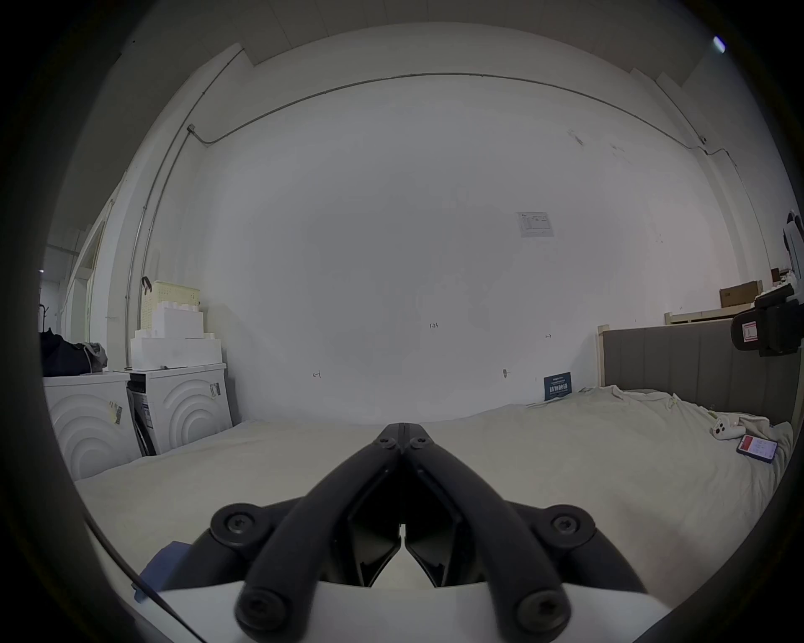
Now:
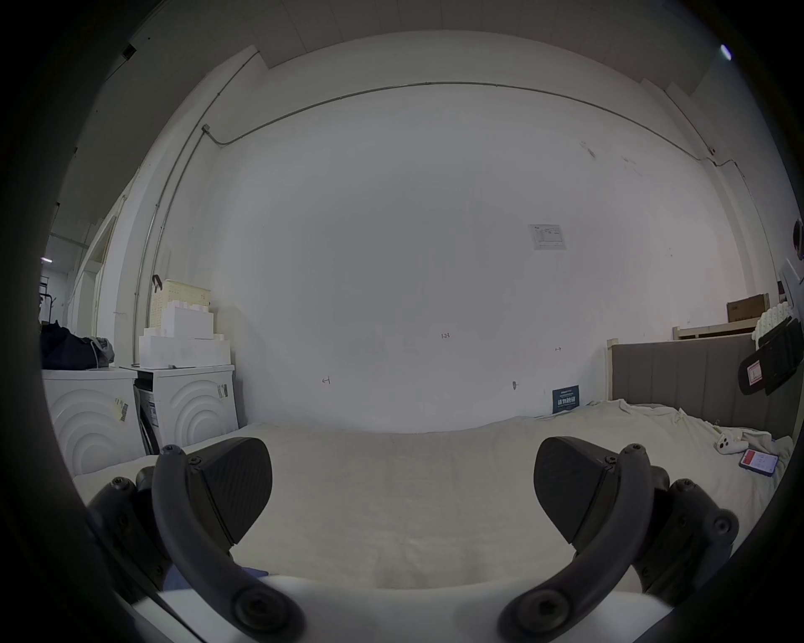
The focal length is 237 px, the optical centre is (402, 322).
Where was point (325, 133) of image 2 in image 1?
[310, 128]
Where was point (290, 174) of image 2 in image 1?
[275, 170]
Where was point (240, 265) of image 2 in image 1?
[229, 263]
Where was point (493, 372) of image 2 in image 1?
[483, 360]
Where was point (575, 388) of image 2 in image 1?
[567, 375]
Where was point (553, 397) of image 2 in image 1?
[544, 384]
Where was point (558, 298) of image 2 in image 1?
[547, 285]
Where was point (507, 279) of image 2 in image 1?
[494, 267]
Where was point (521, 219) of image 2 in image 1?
[508, 207]
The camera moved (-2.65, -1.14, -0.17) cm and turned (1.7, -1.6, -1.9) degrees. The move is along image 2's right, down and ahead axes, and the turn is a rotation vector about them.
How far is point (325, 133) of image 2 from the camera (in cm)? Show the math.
Same point in image 1: (310, 128)
Lens distortion: too large to triangulate
Depth: about 142.5 cm
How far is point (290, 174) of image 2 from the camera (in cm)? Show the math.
Same point in image 1: (275, 170)
Lens distortion: too large to triangulate
Depth: about 140.9 cm
